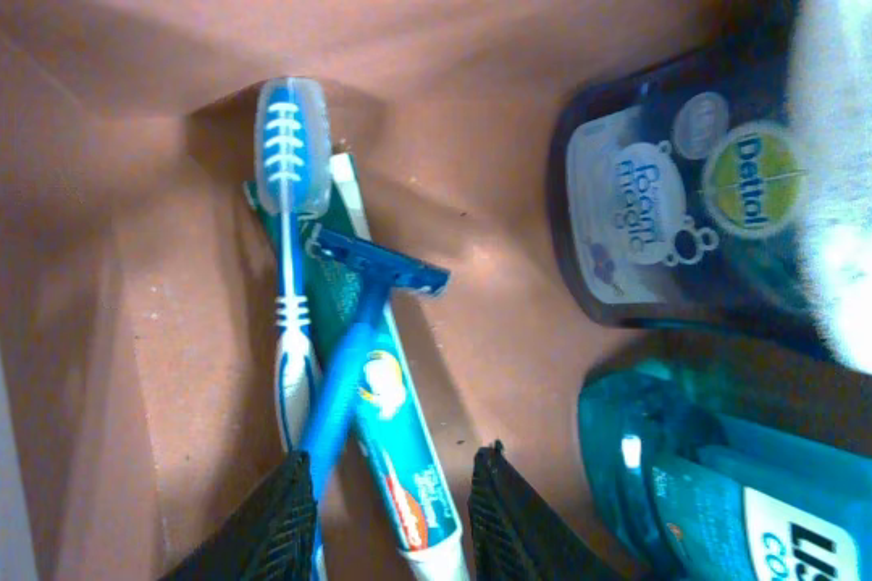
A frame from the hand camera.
Would a sideways shift to the camera's right take the gripper away from or toward the teal bottle near 735,501?
[1] away from [2] toward
Answer: [2] toward
Gripper's trailing side when heading for the teal bottle near 735,501, camera view: left or right?
[1] right [2] left
Answer: [2] left
